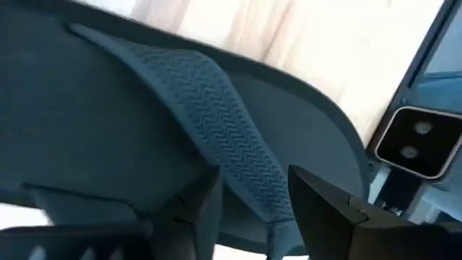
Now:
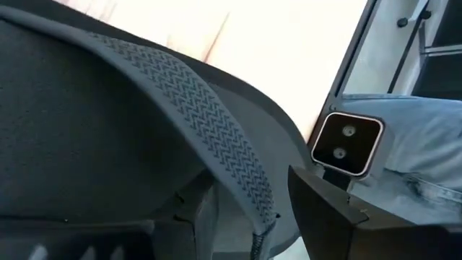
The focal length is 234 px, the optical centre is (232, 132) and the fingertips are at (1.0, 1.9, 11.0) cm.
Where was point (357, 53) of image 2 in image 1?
[443, 32]
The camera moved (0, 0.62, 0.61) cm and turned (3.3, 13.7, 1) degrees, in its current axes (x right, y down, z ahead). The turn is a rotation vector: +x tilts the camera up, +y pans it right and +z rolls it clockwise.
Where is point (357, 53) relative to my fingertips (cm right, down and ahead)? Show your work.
Match in image 1: (443, 32)
Lens distortion: small
Corrected for the turn = (443, 32) rotated by (-3.3, -13.7, -1) degrees = (354, 59)
Shift in y = 59 − 53 = 6 px, too small to triangulate
Estimated depth ≈ 22.2 cm
Right of the camera ≈ 12.0 cm
Down from the camera ≈ -7.6 cm
Offset = (right, down, depth) − fingertips = (12.0, -7.6, 22.2) − (1.0, 1.9, 11.0) = (11.0, -9.5, 11.2) cm
If I closed now, would that point be between the fingertips? no
